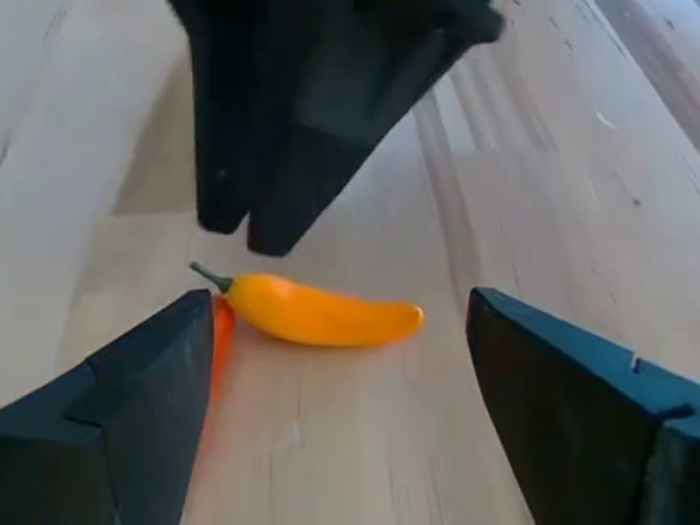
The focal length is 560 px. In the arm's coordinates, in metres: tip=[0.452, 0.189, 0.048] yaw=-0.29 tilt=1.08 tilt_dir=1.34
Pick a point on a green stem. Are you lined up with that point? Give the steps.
Green stem: at (213, 277)
Going straight down, the gripper lands at: (356, 415)
Offset right in the image ≈ -0.042 m
Offset up in the image ≈ 0.044 m
Image right, in the arm's axes = (cos(yaw), sin(yaw)) = (cos(-0.29), sin(-0.29)) = (0.958, -0.286)
Image up, in the arm's axes = (-sin(yaw), cos(yaw)) = (0.286, 0.958)
Move = offset right × image right + offset up × image up = -0.042 × (0.958, -0.286) + 0.044 × (0.286, 0.958) = (-0.028, 0.054) m
New position = tip + move = (0.452, 0.189) + (-0.028, 0.054) = (0.424, 0.243) m
Distance to move = √((-0.028)² + 0.054²) = 0.061 m
Lined up (within 0.02 m)? 0.061 ≥ 0.02, so no
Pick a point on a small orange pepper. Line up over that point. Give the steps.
Small orange pepper: at (301, 313)
Going straight down, the gripper lands at: (356, 415)
Offset right in the image ≈ -0.014 m
Offset up in the image ≈ 0.025 m
Image right, in the arm's axes = (cos(yaw), sin(yaw)) = (cos(-0.29), sin(-0.29)) = (0.958, -0.286)
Image up, in the arm's axes = (-sin(yaw), cos(yaw)) = (0.286, 0.958)
Move = offset right × image right + offset up × image up = -0.014 × (0.958, -0.286) + 0.025 × (0.286, 0.958) = (-0.006, 0.028) m
New position = tip + move = (0.452, 0.189) + (-0.006, 0.028) = (0.446, 0.217) m
Distance to move = √((-0.006)² + 0.028²) = 0.029 m
Lined up already (within 0.02 m)? 0.029 ≥ 0.02, so no
